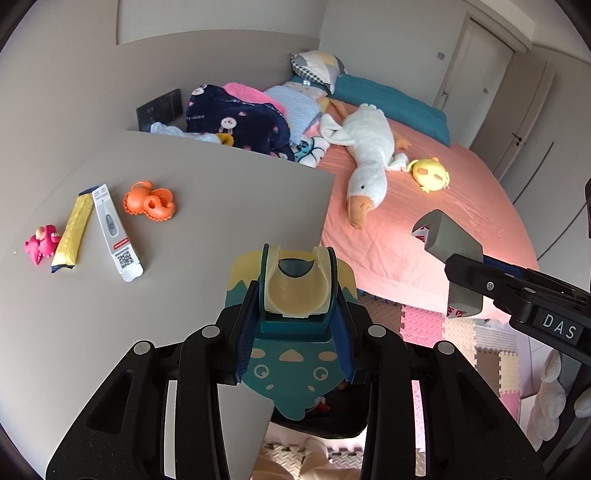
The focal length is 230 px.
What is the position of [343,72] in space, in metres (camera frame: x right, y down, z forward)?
(0.432, -1.494, 1.637)

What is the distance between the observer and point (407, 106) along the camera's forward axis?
1492 mm

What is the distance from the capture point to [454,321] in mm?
1059

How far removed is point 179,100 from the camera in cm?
52.8

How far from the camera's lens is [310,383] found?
106 millimetres

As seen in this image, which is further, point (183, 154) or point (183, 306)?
point (183, 154)

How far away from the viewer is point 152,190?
0.862ft

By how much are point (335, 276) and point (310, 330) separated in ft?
0.110

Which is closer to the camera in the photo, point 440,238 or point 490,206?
point 440,238

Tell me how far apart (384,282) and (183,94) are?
3.503 feet

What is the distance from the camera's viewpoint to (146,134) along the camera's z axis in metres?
0.390

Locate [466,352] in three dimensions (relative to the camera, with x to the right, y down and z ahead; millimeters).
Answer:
(976, 646, 934)

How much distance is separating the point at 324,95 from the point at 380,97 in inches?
19.36

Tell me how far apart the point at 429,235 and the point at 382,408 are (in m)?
0.122

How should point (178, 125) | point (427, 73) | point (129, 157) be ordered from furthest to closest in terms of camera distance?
point (427, 73) → point (178, 125) → point (129, 157)

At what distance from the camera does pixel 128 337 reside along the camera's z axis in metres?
0.165

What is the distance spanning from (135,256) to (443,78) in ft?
10.736

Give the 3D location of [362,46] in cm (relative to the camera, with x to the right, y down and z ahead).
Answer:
(78.2, -225.4, 191.5)

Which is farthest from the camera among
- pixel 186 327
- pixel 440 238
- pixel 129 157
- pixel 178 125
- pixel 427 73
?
pixel 427 73

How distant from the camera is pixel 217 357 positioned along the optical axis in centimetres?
6.7

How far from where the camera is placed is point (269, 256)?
0.322 ft

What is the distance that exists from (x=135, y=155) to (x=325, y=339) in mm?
439

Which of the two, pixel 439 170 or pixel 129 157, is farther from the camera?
pixel 439 170
